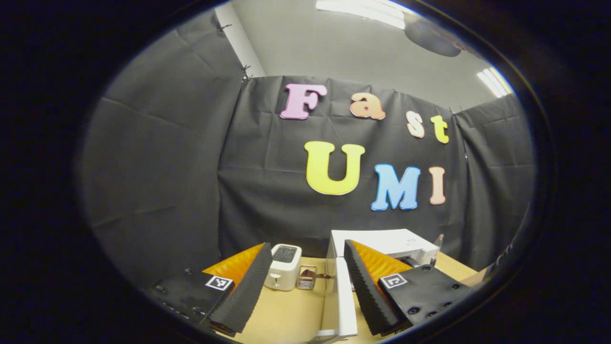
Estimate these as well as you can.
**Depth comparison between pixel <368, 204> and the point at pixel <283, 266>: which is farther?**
Pixel <368, 204>

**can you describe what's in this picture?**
a fisheye view of a gripper with black and orange fingers over a table with some white objects, in front of a black cloth with colourful letters on it.

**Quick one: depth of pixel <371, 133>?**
0.88 m

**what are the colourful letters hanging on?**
the black cloth backdrop

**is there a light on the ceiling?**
yes, there is

